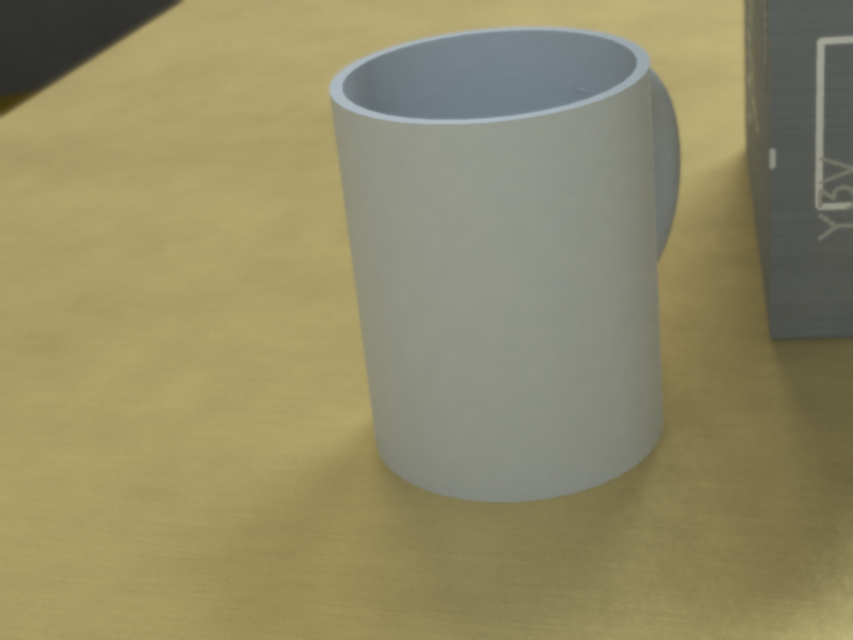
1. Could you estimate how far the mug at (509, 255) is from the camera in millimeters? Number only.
344
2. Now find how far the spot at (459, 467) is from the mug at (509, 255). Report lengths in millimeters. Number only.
59
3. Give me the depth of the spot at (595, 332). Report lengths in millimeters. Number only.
358
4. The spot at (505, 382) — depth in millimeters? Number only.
358
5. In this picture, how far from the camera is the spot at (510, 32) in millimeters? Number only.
396
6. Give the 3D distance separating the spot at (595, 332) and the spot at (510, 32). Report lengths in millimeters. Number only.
88
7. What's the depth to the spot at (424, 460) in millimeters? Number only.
377
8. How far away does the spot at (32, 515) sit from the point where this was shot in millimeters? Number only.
389
